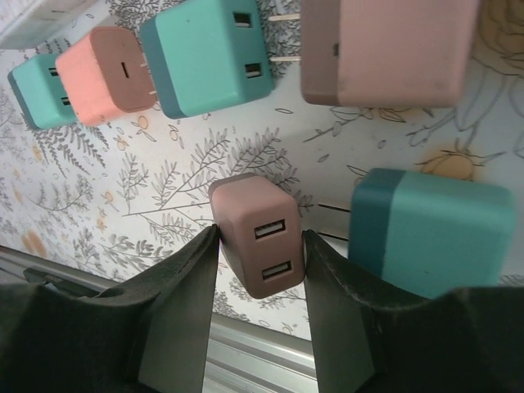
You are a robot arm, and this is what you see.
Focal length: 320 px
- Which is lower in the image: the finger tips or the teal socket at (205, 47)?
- the finger tips
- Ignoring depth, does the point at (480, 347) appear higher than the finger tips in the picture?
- no
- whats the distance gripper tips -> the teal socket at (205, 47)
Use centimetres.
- ~8.2 centimeters
